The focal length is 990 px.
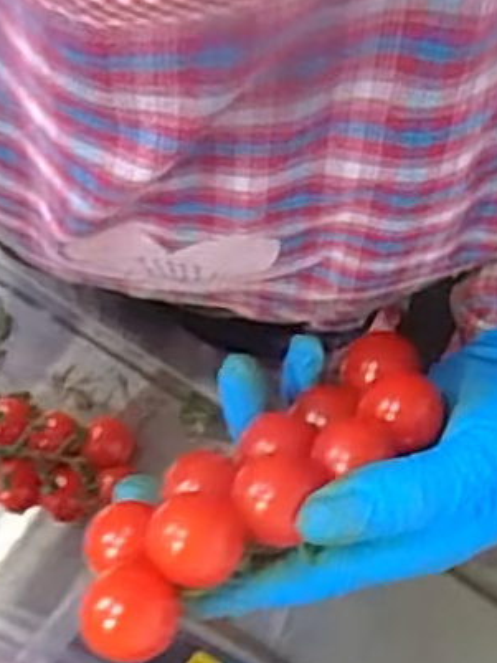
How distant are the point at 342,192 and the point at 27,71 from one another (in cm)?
8.1

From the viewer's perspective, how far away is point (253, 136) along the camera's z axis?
0.738 ft

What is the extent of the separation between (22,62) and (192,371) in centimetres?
30.9

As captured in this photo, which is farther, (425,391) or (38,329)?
(38,329)

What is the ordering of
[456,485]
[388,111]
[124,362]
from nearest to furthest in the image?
[388,111] < [456,485] < [124,362]

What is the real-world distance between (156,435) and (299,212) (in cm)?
30.3

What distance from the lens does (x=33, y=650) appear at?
0.441 m

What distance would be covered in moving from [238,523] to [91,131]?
0.362ft

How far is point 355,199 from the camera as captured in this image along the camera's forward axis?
249 mm

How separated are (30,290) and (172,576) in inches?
12.70

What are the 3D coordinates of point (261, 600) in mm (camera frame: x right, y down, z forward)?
(4, 76, 279)

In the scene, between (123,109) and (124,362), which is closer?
(123,109)

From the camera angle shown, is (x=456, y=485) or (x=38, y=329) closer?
(x=456, y=485)

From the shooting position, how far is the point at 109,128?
208 mm

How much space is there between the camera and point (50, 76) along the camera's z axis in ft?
0.663

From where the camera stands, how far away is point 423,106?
219 millimetres

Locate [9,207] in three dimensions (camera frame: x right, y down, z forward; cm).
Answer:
(-6.5, -3.4, 27.6)

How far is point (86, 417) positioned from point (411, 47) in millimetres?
366

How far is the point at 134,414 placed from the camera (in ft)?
1.771

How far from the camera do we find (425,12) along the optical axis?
0.204 metres

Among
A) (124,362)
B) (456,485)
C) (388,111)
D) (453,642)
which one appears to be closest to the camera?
(388,111)

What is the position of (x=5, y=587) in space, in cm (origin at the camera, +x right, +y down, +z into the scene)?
(-12.3, 13.0, 50.6)

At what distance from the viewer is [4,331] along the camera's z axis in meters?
0.554
